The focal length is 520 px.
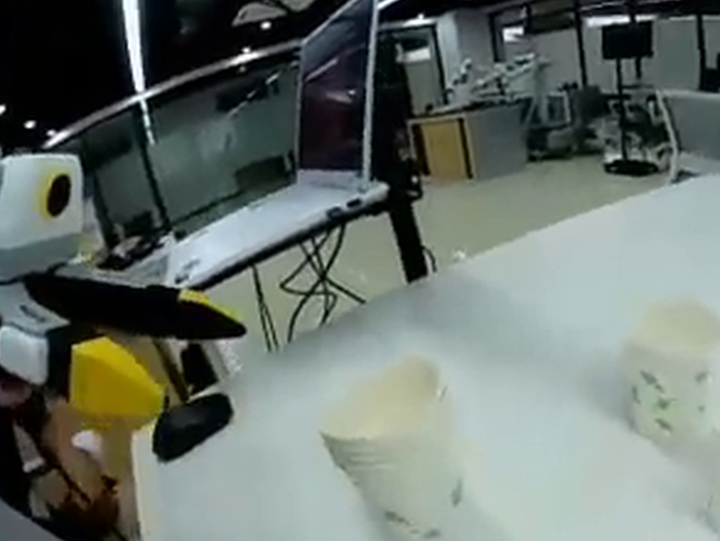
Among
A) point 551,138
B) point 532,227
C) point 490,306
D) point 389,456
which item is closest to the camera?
point 389,456

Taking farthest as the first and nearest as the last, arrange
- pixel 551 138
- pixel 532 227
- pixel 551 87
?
1. pixel 551 87
2. pixel 551 138
3. pixel 532 227

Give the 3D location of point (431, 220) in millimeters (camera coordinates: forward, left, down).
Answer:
(3788, -512, -373)

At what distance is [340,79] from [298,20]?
17.947ft

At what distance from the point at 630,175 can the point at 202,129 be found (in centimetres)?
451.9

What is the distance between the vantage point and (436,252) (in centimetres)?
306.9

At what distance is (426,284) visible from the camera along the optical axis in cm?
70.4

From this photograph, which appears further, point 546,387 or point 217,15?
point 217,15

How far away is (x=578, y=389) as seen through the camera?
388 mm

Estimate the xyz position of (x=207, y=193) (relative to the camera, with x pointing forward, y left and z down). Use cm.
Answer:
(580.6, 180.6, -95.0)

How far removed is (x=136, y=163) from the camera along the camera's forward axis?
553.9cm

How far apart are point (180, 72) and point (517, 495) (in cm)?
619.3

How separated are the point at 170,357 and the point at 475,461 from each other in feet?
6.32

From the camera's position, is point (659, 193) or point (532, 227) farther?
point (532, 227)

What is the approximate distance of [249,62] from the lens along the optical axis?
5596 millimetres

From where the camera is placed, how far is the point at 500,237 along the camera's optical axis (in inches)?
118.84

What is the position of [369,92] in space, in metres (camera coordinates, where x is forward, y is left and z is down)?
(0.546, 0.001, -0.196)

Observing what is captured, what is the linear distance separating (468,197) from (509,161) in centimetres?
92.3

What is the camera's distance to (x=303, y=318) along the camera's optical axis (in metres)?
2.69

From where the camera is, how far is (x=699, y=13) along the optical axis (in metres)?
3.88

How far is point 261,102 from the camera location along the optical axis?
225.45 inches

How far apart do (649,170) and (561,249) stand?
382.5 cm

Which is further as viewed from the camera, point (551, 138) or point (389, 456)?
point (551, 138)
